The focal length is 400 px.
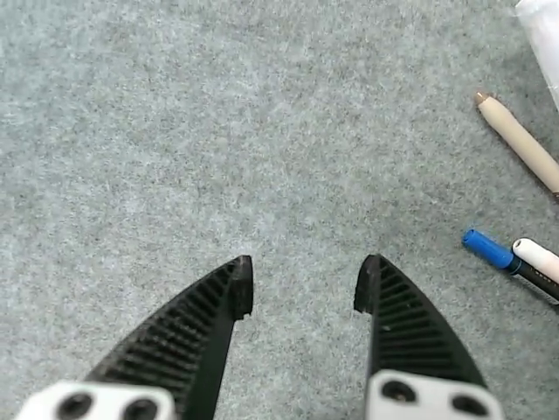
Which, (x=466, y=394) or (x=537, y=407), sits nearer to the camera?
(x=466, y=394)

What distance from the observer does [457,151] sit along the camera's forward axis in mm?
220

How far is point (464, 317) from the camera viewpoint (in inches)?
8.76

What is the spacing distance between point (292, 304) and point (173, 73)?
0.148 metres

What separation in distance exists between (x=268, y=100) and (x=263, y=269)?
96 mm

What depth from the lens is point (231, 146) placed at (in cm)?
22.6

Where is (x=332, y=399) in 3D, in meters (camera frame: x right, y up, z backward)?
(0.036, -0.110, -0.227)

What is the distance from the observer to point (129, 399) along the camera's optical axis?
0.235 ft

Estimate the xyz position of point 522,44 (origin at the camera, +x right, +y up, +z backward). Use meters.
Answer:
(0.138, 0.088, -0.216)

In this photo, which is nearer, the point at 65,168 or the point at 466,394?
the point at 466,394

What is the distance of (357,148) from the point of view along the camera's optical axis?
8.75 inches

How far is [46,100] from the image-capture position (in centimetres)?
23.1

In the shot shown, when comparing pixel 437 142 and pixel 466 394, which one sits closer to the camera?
pixel 466 394

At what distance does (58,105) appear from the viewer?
0.231 metres

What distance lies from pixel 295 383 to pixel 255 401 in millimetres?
25

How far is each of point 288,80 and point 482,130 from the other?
0.361 feet

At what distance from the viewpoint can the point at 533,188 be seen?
0.218 m

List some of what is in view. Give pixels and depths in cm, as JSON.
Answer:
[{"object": "counter", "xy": [175, 131], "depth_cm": 22.7}, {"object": "pens", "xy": [489, 249], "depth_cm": 21.4}]
